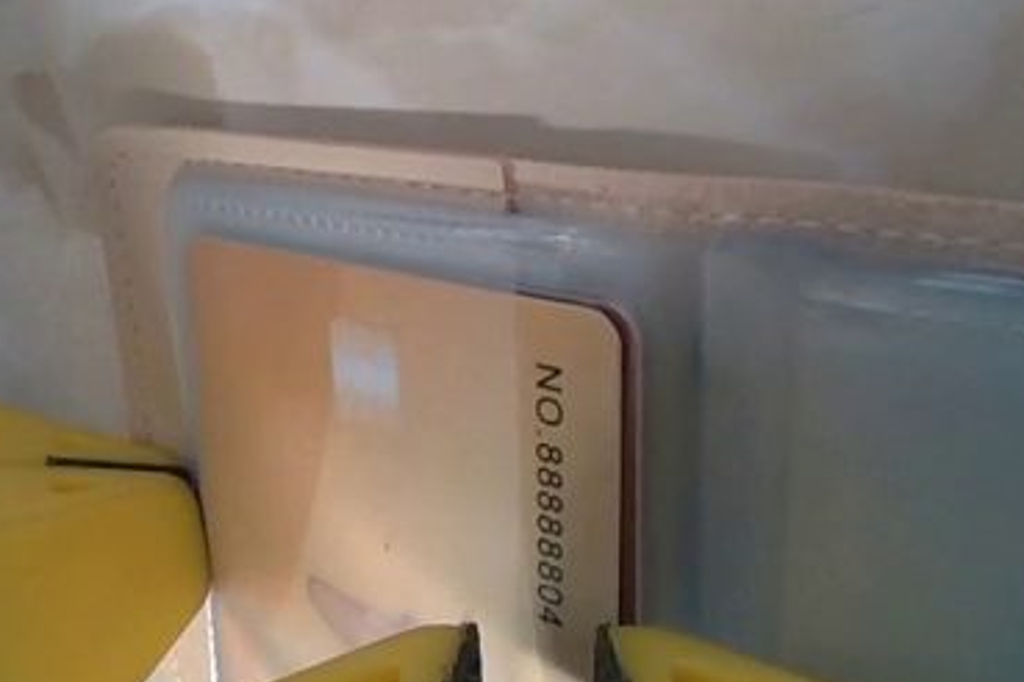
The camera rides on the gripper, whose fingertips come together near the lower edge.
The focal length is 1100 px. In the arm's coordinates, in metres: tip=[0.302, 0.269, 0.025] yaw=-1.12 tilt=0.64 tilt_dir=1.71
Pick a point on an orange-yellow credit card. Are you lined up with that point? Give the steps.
Orange-yellow credit card: at (417, 436)
Going straight down, the gripper lands at: (576, 646)
Offset right in the picture: about -0.018 m
Offset up in the picture: about 0.015 m
Picture right, in the arm's axes = (cos(yaw), sin(yaw)) = (cos(-1.12), sin(-1.12)) = (0.436, -0.900)
Picture up, in the arm's axes = (-sin(yaw), cos(yaw)) = (0.900, 0.436)
Move = offset right * picture right + offset up * picture up = -0.018 * (0.436, -0.900) + 0.015 * (0.900, 0.436) = (0.006, 0.023) m
New position = tip + move = (0.302, 0.269) + (0.006, 0.023) = (0.308, 0.292) m
Length of the move = sqrt(0.006^2 + 0.023^2) = 0.024 m
Lined up (within 0.02 m)? 0.024 >= 0.02, so no
